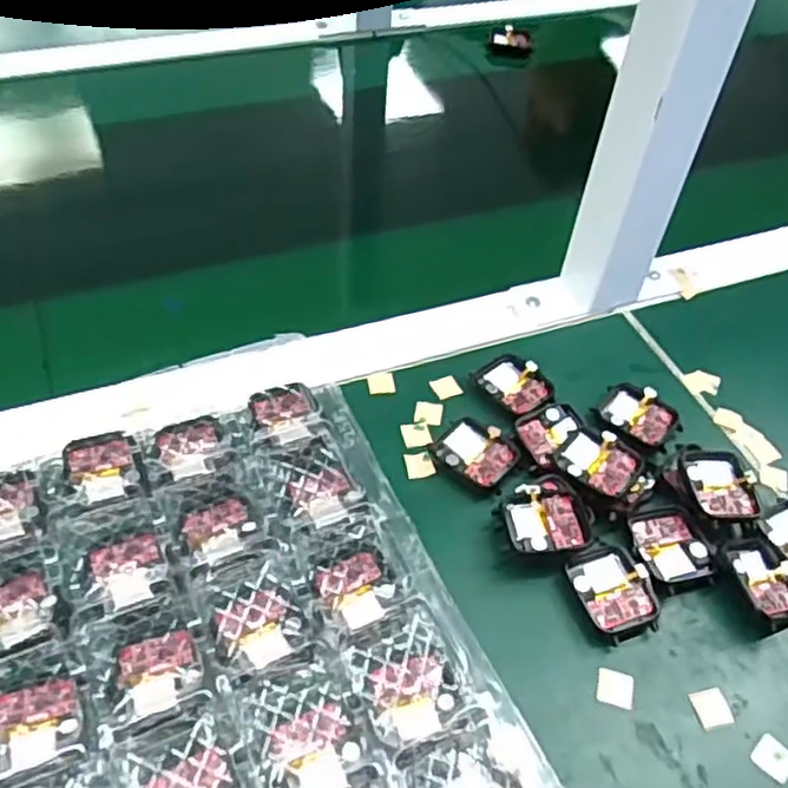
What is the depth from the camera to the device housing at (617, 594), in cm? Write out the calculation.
Edges: (593, 547), (636, 633)
Actual size parallel to the image plane ~ 4.7 cm
Apparent size = sqrt((636 - 593)**2 + (633 - 547)**2) = 96 px
Focal length ~ 760 px
Distance = focal length * actual size / apparent size = 760 * 4.7 / 96 = 37.2 cm
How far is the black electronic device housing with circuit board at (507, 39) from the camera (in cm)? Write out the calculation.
Edges: (487, 44), (532, 44)
Actual size parallel to the image plane ~ 4.7 cm
Apparent size = 532 - 487 = 45 px
Distance = focal length * actual size / apparent size = 760 * 4.7 / 45 = 79.4 cm
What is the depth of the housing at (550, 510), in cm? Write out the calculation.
Edges: (500, 514), (588, 514)
Actual size parallel to the image plane ~ 4.6 cm
Apparent size = 588 - 500 = 88 px
Distance = focal length * actual size / apparent size = 760 * 4.6 / 88 = 39.7 cm
